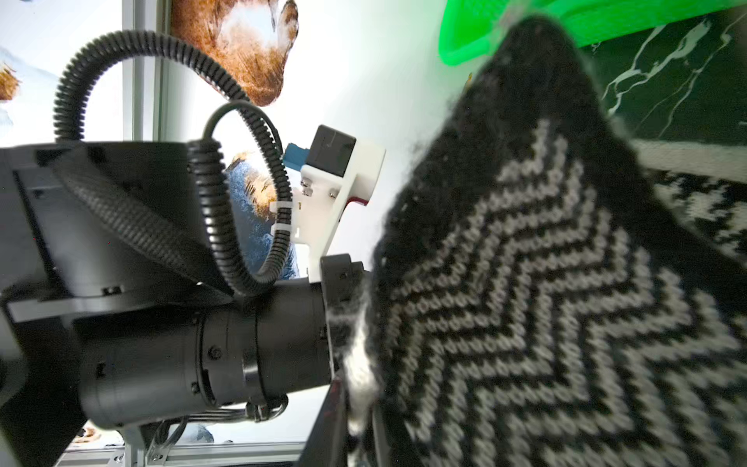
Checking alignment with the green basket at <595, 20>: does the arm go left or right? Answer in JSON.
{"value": "right"}
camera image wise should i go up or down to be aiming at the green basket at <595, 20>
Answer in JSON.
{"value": "up"}
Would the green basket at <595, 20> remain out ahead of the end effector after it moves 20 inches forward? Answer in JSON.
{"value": false}
